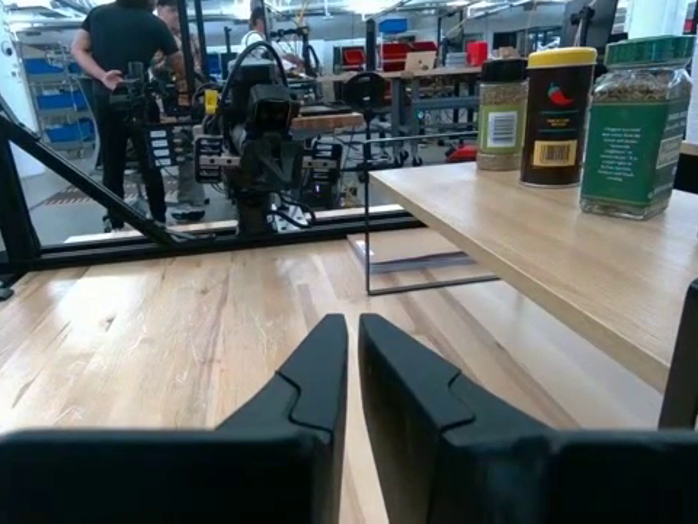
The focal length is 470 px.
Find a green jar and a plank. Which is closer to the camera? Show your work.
Green jar: at (640, 96), depth ~ 28.3 cm
Plank: at (608, 270), depth ~ 22.6 cm
Compare the depths: 22.6 < 28.3
Answer: plank
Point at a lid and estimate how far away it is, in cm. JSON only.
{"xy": [656, 50], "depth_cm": 27.7}
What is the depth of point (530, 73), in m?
0.389
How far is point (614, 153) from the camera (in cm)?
30.1
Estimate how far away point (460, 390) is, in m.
0.069
